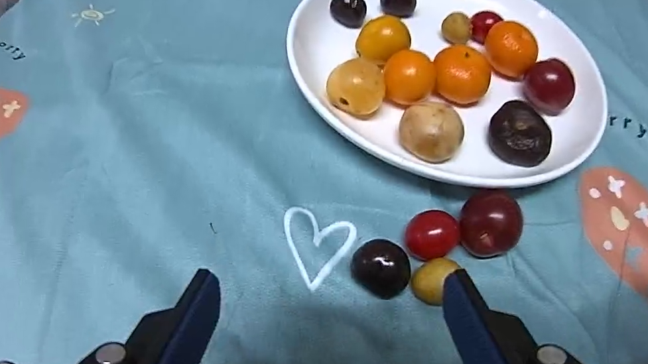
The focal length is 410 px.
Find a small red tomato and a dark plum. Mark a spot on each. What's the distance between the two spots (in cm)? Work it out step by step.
Small red tomato: at (432, 233), depth ~ 21.2 cm
Dark plum: at (381, 268), depth ~ 20.0 cm
Offset in the image plane ~ 3.2 cm
Depth offset = 21.2 - 20.0 = 1.2 cm
Distance = sqrt(offset in the image plane**2 + depth offset**2) = sqrt(3.2**2 + 1.2**2) = 3.4 cm
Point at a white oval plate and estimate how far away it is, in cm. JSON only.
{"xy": [561, 27], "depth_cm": 31.4}
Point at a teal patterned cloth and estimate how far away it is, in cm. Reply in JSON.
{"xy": [130, 145], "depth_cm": 26.1}
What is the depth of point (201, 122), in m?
0.274
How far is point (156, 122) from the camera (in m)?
0.272
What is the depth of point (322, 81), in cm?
28.5
